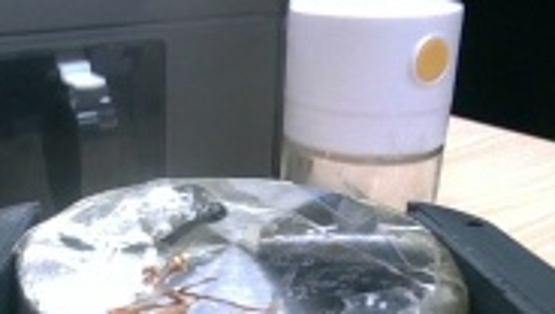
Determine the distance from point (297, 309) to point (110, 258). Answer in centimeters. around 2.5 centimeters
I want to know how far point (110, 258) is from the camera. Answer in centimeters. around 8.2 centimeters
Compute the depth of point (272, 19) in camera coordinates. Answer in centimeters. around 30.1 centimeters
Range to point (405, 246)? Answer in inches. around 3.6 inches
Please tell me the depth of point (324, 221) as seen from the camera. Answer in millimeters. around 96 millimeters
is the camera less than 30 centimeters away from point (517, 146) no
